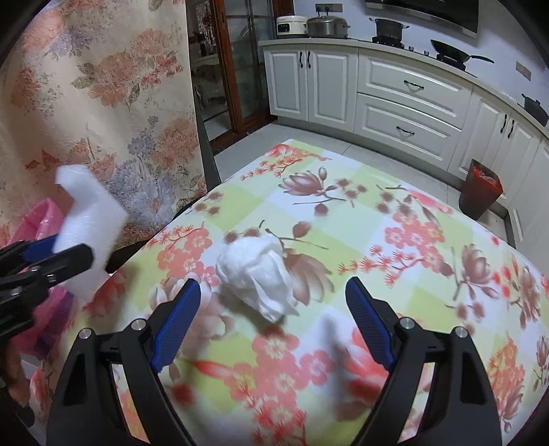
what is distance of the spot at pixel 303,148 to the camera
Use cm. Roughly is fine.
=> 29 cm.
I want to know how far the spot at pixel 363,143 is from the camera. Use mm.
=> 1379 mm.
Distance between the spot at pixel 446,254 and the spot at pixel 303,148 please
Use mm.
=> 233 mm.
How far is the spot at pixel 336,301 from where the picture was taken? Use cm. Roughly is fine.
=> 15 cm.
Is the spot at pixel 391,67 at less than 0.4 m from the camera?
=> Nope.
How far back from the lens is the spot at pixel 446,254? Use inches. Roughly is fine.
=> 6 in.
